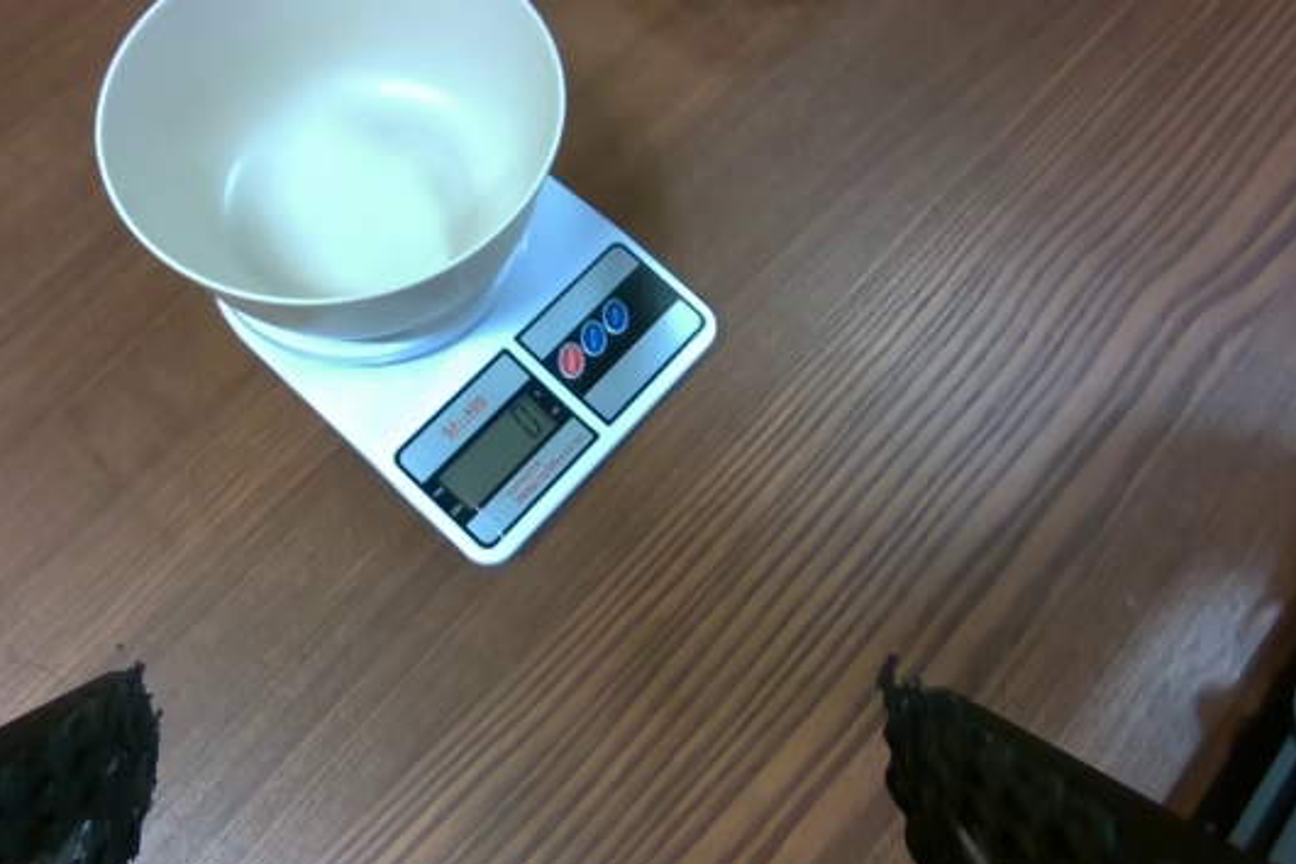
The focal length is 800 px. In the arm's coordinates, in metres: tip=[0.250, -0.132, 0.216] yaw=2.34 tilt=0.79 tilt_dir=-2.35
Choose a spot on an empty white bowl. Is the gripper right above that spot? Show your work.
Empty white bowl: at (330, 157)
Spot straight below the gripper: (549, 717)
Gap right in the image ≈ -0.096 m
Gap up in the image ≈ 0.230 m
Image right, in the arm's axes = (cos(yaw), sin(yaw)) = (cos(2.34), sin(2.34)) = (-0.696, 0.718)
Image up, in the arm's axes = (-sin(yaw), cos(yaw)) = (-0.718, -0.696)
Move = gap right × image right + gap up × image up = -0.096 × (-0.696, 0.718) + 0.230 × (-0.718, -0.696) = (-0.098, -0.229) m
New position = tip + move = (0.250, -0.132) + (-0.098, -0.229) = (0.152, -0.361) m
Distance to move = √((-0.098)² + (-0.229)²) = 0.249 m
Lined up (within 0.02 m)? 0.249 ≥ 0.02, so no
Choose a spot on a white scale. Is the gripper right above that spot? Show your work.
White scale: at (538, 416)
Spot straight below the gripper: (549, 717)
Gap right in the image ≈ -0.005 m
Gap up in the image ≈ 0.119 m
Image right, in the arm's axes = (cos(yaw), sin(yaw)) = (cos(2.34), sin(2.34)) = (-0.696, 0.718)
Image up, in the arm's axes = (-sin(yaw), cos(yaw)) = (-0.718, -0.696)
Move = gap right × image right + gap up × image up = -0.005 × (-0.696, 0.718) + 0.119 × (-0.718, -0.696) = (-0.082, -0.086) m
New position = tip + move = (0.250, -0.132) + (-0.082, -0.086) = (0.168, -0.218) m
Distance to move = √((-0.082)² + (-0.086)²) = 0.119 m
Lined up (within 0.02 m)? 0.119 ≥ 0.02, so no
